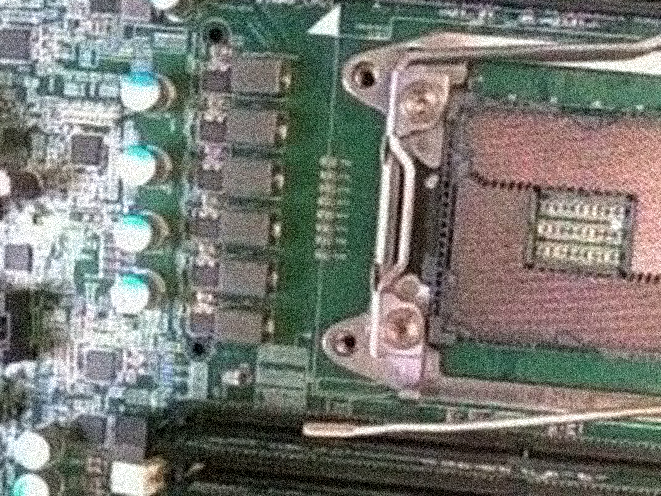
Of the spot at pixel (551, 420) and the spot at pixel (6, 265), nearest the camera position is the spot at pixel (551, 420).
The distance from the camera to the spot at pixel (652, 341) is 0.195 meters.
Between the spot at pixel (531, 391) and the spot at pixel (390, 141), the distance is 0.060 meters.
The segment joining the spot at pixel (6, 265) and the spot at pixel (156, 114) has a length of 0.047 meters.
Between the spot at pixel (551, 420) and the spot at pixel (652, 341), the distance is 0.028 meters.
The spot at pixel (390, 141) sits 0.203 meters from the camera.
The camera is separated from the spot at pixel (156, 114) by 0.214 meters.
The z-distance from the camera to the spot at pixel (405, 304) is 0.201 meters.
